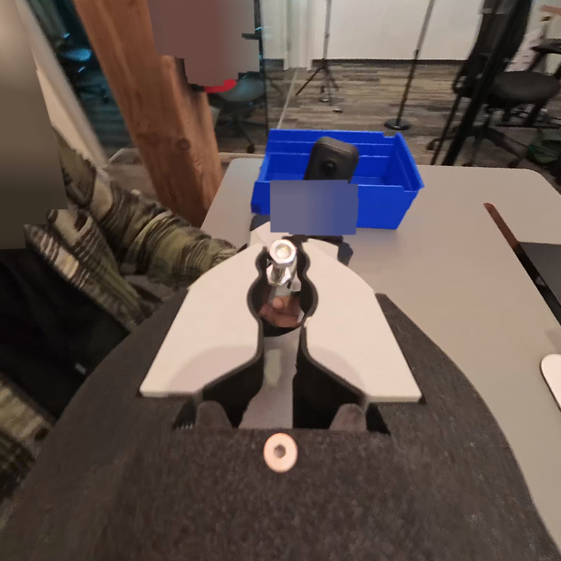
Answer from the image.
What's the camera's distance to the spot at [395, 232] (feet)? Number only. 1.7
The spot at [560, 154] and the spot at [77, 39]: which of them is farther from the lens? spot at [77, 39]
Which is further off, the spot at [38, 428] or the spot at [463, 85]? spot at [463, 85]
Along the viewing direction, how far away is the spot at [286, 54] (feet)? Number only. 12.6
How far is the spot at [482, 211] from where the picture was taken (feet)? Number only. 1.8
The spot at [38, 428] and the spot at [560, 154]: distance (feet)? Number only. 9.6
